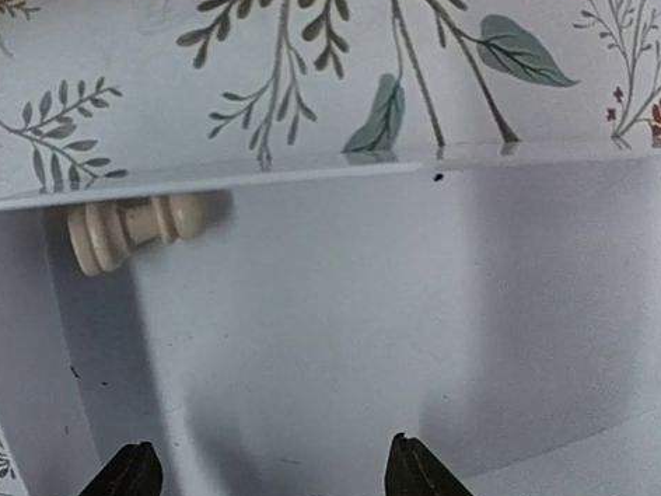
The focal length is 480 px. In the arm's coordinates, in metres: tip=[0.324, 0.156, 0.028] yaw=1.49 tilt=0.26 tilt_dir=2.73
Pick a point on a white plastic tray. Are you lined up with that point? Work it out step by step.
White plastic tray: at (374, 308)
Where the gripper would land: (262, 415)
Error right in the picture: about 0.028 m
Error up in the picture: about 0.026 m
Picture right, in the arm's axes = (cos(yaw), sin(yaw)) = (cos(1.49), sin(1.49)) = (0.081, 0.997)
Picture up, in the arm's axes = (-sin(yaw), cos(yaw)) = (-0.997, 0.081)
Move = error right * picture right + error up * picture up = 0.028 * (0.081, 0.997) + 0.026 * (-0.997, 0.081) = (-0.024, 0.030) m
New position = tip + move = (0.324, 0.156) + (-0.024, 0.030) = (0.300, 0.186) m
Length of the move = sqrt((-0.024)^2 + 0.030^2) = 0.038 m
Lined up (within 0.02 m)? 0.038 >= 0.02, so no
